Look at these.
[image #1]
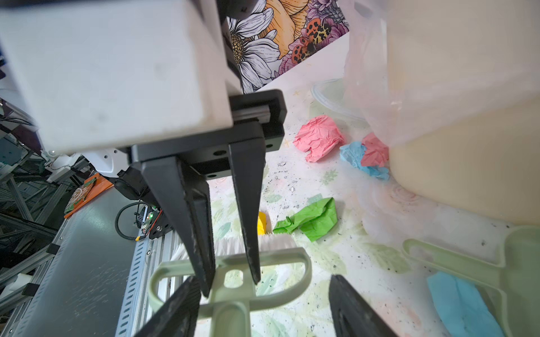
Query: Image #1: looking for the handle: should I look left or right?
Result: right
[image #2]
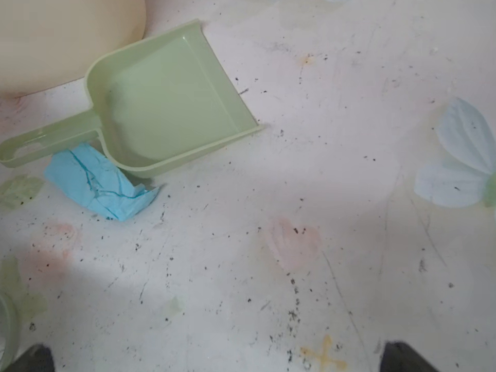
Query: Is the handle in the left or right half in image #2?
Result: left
